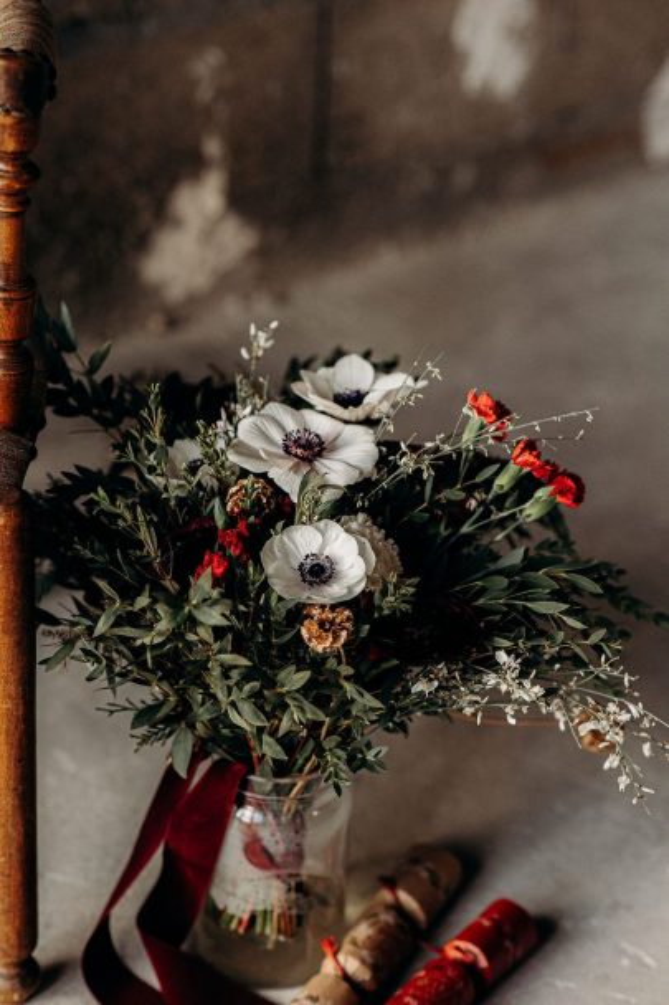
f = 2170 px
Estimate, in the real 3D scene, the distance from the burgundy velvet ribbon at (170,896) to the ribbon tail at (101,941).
0.05 m
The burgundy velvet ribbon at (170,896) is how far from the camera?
1.31 m
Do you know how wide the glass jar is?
0.08 m
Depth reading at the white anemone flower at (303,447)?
1.20 m
